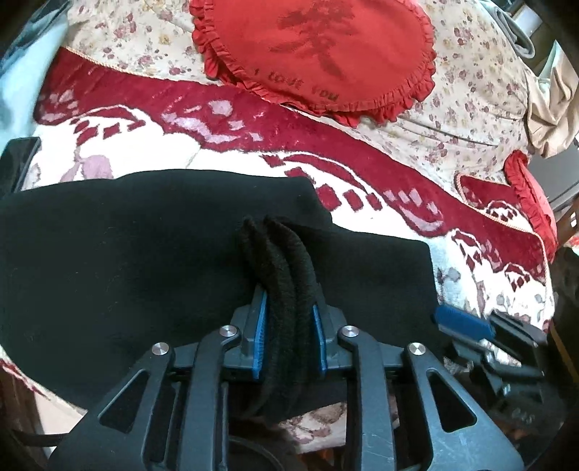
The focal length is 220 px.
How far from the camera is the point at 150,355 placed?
6.2 cm

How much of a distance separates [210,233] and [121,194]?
6.2 centimetres

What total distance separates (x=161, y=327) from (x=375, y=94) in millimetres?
407

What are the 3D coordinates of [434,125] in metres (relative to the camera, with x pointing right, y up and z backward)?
(0.343, 0.262, -0.386)

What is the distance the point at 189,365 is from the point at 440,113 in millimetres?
611

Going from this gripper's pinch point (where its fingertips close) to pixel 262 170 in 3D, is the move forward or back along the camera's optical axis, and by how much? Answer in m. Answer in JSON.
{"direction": "forward", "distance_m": 0.056}

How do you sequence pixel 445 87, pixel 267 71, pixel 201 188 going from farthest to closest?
pixel 445 87
pixel 267 71
pixel 201 188

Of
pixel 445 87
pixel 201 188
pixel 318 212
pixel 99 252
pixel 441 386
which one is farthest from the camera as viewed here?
pixel 445 87

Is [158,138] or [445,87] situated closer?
[158,138]

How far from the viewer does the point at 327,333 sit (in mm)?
79

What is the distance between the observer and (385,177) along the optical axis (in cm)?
25.8

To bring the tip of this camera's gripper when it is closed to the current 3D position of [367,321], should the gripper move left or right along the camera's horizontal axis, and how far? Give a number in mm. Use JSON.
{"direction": "right", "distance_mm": 54}

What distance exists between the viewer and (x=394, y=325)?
13.9 cm

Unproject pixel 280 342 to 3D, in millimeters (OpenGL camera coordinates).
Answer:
(-2, -45, -90)

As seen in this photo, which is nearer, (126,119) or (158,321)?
(158,321)

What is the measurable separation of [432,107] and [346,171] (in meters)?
0.381

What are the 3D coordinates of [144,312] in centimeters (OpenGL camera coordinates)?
(-7.4, -3.8, -9.5)

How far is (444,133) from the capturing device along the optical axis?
40.3 centimetres

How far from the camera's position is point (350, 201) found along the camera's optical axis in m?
0.210

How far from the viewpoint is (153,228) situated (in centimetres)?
10.8

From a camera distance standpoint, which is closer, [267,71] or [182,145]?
[182,145]

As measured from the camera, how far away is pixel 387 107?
13.39 inches

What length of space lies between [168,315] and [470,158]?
0.732 meters

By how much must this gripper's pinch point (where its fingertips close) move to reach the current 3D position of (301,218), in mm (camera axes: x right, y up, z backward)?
(11, 48, -19)

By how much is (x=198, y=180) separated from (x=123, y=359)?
115mm

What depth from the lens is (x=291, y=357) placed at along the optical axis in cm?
9.0

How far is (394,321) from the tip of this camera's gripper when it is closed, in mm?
83
